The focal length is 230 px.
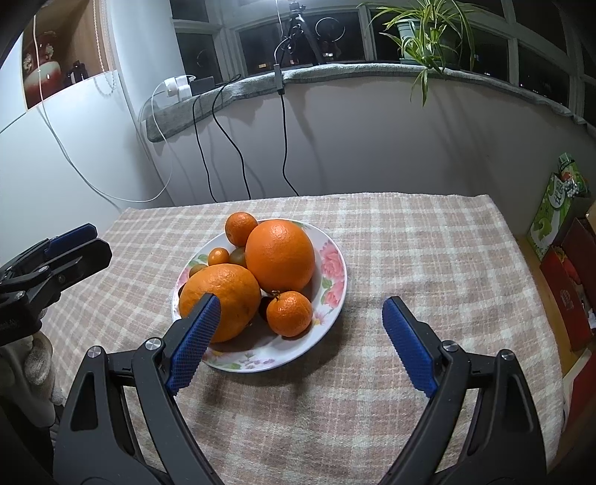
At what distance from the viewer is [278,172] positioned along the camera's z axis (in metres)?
0.544

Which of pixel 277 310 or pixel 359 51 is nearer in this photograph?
pixel 277 310

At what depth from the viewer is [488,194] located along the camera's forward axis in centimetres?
44.4

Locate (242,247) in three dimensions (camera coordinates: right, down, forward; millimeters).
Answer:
(-63, 13, 246)

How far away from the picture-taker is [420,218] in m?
0.279

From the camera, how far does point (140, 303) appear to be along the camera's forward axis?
0.818 ft

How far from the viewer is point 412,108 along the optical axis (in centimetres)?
37.2

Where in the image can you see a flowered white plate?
[333,267]

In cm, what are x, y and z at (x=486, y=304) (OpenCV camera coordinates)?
(19.0, 7.0, 16.8)

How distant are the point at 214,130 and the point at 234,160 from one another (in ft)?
0.308

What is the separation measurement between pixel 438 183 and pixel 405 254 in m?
0.346

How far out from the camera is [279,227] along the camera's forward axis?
0.680 ft

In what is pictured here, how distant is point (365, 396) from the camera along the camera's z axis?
0.140m

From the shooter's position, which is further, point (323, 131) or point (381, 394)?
point (323, 131)

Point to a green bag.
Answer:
(559, 201)

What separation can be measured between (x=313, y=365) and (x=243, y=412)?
0.240 ft

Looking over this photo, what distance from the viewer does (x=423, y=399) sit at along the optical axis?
12.4 centimetres

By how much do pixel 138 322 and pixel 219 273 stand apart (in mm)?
176

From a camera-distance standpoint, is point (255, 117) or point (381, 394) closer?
point (381, 394)
